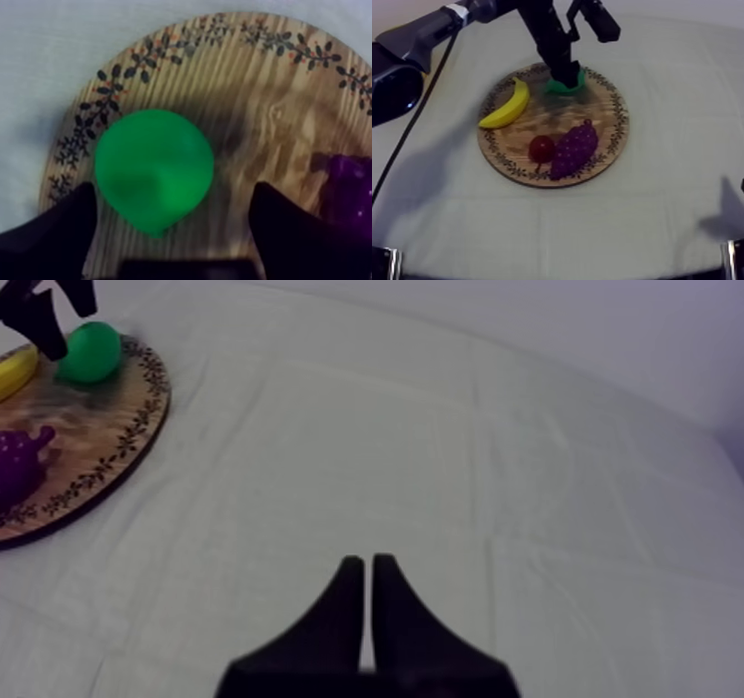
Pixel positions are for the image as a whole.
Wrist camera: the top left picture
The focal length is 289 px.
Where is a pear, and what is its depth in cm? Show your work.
Pixel: (153, 168)
Opposite edges: (112, 125), (195, 207)
Size in pixels = √((195 − 112)² + (207 − 125)²) = 117 px
Real size ≈ 6.6 cm
Depth = focal length × real size / size in pixels = 289 × 6.6 / 117 = 16.3 cm
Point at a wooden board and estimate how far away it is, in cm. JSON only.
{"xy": [276, 97], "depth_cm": 20.2}
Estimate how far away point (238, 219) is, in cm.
21.4
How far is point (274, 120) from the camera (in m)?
0.204
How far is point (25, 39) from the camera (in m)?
0.209
